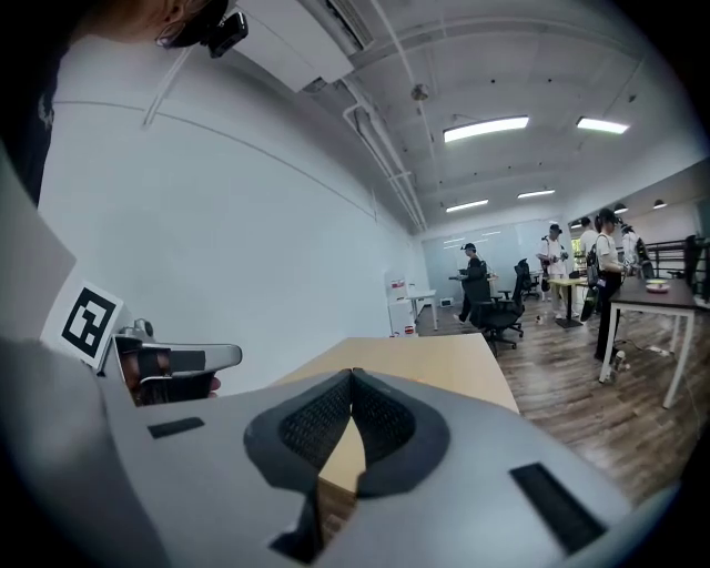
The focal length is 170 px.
What depth would a depth sensor at the camera report for the spot at (433, 143)? Reply in plain English.
The camera sees the spot at (433, 143) at a depth of 2.35 m.

Is the spot at (375, 313) less than 1 m out from the lens? Yes or no?
No.

Could you check which is nearer to the camera, the spot at (416, 337) or the spot at (503, 285)? Reply in plain English.
Looking at the spot at (416, 337) and the spot at (503, 285), what sits nearer the lens is the spot at (416, 337).

I need to know: is the spot at (252, 372) nearer the camera than the spot at (445, 153) is? Yes or no?
Yes.

what is distance of the spot at (447, 314) to the camera
Reply in plain English.
The camera sees the spot at (447, 314) at a depth of 3.82 m.

Give an estimate of the distance between the spot at (416, 337) and the spot at (445, 153). Reply in plain English.
As the crow flies, the spot at (416, 337) to the spot at (445, 153) is 3.66 m.

